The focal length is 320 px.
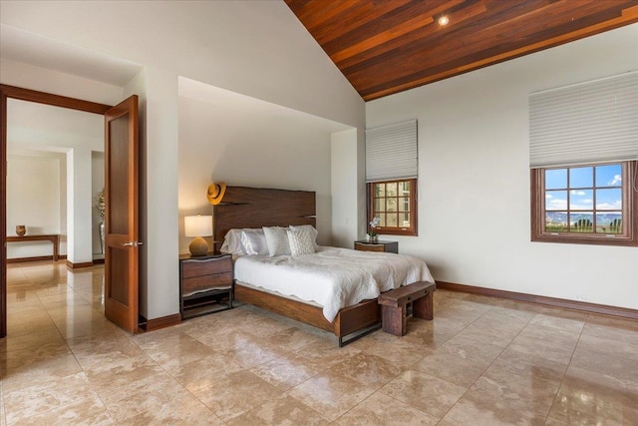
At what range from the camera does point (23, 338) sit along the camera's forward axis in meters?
3.10

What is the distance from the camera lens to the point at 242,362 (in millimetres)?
2654

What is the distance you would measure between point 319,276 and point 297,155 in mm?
3386

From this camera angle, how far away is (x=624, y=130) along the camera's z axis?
12.1 feet

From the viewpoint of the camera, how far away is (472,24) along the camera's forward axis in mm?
4102

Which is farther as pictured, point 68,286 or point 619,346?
point 68,286

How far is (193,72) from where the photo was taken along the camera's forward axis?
3.64 m

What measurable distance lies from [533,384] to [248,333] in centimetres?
247

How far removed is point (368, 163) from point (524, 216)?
9.04 feet

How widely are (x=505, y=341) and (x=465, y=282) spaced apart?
1.96 meters

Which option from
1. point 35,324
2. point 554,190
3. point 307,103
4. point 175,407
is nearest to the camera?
point 175,407

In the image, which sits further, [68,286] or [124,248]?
[68,286]

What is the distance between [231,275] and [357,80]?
395 centimetres

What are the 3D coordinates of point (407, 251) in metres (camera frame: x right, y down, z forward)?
(1.55, 0.68, 5.66)

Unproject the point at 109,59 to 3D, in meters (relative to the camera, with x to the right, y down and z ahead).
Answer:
(-2.04, -1.49, 3.13)

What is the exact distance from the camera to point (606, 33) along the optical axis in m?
3.81

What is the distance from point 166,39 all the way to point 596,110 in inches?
197

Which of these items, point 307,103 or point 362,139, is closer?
point 307,103

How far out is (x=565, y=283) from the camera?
4.09 metres

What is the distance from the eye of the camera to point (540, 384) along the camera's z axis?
7.56 feet

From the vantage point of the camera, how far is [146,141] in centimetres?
337

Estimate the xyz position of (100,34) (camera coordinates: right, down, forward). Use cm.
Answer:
(-203, -165, 298)

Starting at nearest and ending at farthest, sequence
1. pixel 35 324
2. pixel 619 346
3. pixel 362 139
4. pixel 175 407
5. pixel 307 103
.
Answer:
pixel 175 407, pixel 619 346, pixel 35 324, pixel 307 103, pixel 362 139
